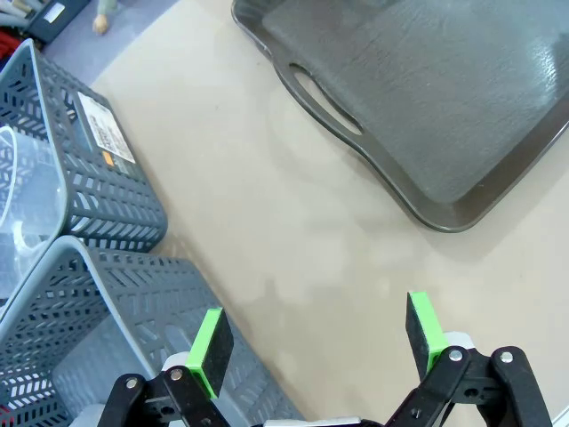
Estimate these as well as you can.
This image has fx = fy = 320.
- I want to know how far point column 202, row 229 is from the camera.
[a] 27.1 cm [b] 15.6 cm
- [a]
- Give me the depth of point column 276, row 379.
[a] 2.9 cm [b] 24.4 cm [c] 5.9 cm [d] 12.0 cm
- [b]
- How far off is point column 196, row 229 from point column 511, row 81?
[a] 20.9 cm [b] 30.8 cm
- [b]
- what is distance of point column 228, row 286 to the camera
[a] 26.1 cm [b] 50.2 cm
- [a]
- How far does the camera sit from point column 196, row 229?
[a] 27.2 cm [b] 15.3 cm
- [a]
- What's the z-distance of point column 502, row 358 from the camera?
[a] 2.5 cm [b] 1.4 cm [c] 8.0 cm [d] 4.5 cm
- [c]
